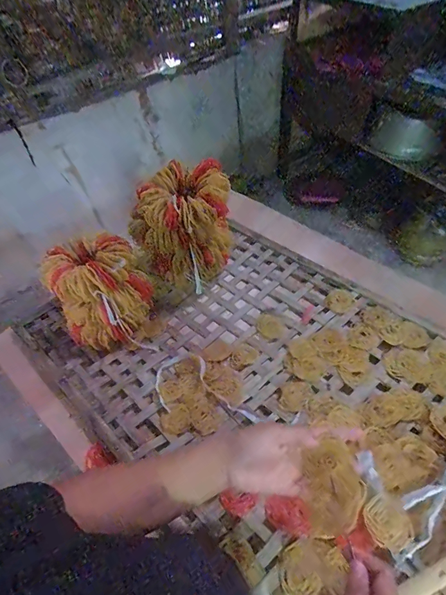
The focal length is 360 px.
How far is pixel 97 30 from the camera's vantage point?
124.6 centimetres

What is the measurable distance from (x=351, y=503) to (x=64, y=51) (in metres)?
1.470

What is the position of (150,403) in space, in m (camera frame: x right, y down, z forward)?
(-0.139, 0.201, 0.680)

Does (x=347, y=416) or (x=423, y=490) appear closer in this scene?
(x=423, y=490)

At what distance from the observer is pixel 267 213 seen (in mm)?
1007

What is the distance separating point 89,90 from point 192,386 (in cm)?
118.1

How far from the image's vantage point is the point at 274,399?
664 mm

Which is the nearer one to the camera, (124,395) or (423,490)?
(423,490)

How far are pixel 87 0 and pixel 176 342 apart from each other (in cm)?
119.3

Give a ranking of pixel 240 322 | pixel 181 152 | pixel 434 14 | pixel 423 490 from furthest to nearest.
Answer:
1. pixel 181 152
2. pixel 434 14
3. pixel 240 322
4. pixel 423 490

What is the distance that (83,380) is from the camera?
723 mm

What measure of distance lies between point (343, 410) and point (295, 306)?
0.828ft

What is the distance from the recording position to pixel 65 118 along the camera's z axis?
4.144 ft

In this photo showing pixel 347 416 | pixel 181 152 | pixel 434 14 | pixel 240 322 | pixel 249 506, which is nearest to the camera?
pixel 249 506

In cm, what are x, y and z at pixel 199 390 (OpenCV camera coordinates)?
(-4.4, 17.5, 67.5)

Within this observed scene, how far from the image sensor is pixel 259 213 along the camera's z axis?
1004mm

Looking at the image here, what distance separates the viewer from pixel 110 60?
4.316 ft

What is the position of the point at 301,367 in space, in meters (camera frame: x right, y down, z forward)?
(0.151, 0.135, 0.693)

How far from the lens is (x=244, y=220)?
1.001m

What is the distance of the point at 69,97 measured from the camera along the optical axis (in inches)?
55.77

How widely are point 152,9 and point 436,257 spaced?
1.537 m

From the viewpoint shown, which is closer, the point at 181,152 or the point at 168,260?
the point at 168,260

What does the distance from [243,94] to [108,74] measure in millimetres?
698
